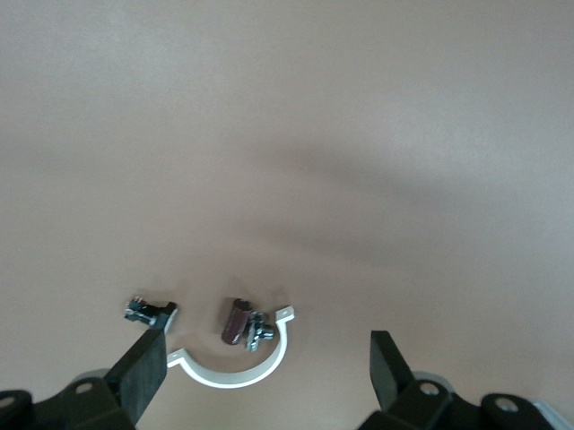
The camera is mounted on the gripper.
<question>how much further does the gripper need to advance to be level with the white curved strip at pixel column 218, row 380
Give it in mm.</question>
<answer>About 351 mm.</answer>
<question>For the white curved strip at pixel column 218, row 380, what's the left/right correction for the gripper in mm?</question>
<answer>Best guess: 101 mm to the left.</answer>
<question>How far up or down in the gripper frame must the TCP shift to be aligned with the white curved strip at pixel column 218, row 380 in mm?</question>
<answer>About 219 mm down.</answer>
